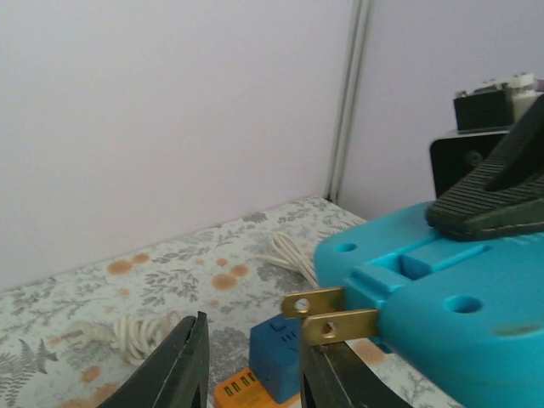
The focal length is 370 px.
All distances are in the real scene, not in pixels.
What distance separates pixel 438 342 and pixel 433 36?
2.423 feet

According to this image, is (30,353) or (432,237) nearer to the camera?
(432,237)

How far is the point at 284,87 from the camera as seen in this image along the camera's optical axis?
72.2 cm

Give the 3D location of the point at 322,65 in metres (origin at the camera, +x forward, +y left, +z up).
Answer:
(0.763, -0.102, 0.284)

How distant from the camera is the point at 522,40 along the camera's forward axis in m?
0.582

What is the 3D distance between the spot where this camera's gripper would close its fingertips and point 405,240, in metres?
0.047

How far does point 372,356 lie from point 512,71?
1.607 feet

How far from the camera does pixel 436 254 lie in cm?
9.0

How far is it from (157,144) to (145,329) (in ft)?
0.979

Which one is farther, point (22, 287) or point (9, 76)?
point (22, 287)

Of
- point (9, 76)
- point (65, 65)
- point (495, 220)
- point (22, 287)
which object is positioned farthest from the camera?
point (22, 287)

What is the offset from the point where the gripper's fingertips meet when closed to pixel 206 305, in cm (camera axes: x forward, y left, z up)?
(45.0, 9.4, -11.8)

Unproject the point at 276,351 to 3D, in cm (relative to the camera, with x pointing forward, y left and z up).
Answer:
(36.8, -0.4, -14.7)

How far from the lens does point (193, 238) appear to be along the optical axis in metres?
0.702

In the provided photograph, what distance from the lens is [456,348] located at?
0.064m

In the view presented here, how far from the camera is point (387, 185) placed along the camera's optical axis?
827 millimetres

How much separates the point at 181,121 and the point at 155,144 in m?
0.058

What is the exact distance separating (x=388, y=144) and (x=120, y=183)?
54.9 cm

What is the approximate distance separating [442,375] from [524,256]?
3.3 cm

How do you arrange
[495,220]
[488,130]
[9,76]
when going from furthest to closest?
[9,76]
[488,130]
[495,220]

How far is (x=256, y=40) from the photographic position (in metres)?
0.636

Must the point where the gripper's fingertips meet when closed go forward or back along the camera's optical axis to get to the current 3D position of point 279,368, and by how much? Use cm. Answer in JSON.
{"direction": "forward", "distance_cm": 26.3}

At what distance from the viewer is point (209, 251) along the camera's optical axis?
0.672 meters

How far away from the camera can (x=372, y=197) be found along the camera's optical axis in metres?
0.864

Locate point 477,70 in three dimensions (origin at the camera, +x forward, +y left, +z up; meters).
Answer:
(0.639, -0.344, 0.224)

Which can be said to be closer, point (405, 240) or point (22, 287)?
point (405, 240)

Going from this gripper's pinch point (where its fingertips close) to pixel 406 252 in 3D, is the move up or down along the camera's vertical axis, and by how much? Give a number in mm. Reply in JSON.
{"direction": "up", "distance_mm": 22}
